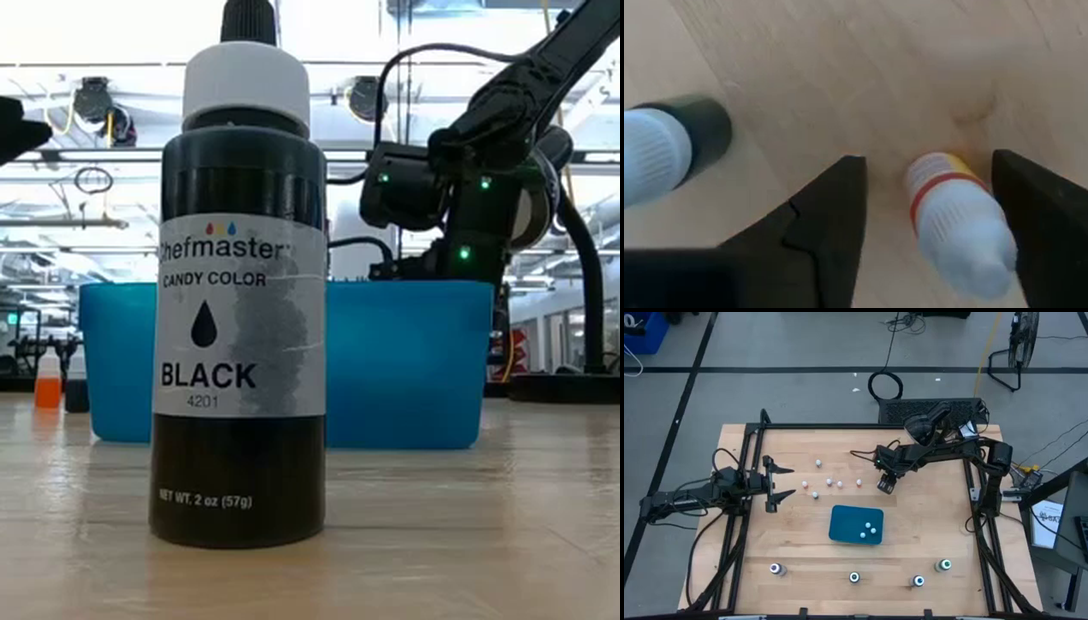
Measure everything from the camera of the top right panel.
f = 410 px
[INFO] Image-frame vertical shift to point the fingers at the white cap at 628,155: up
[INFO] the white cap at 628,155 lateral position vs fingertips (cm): left: 5.5
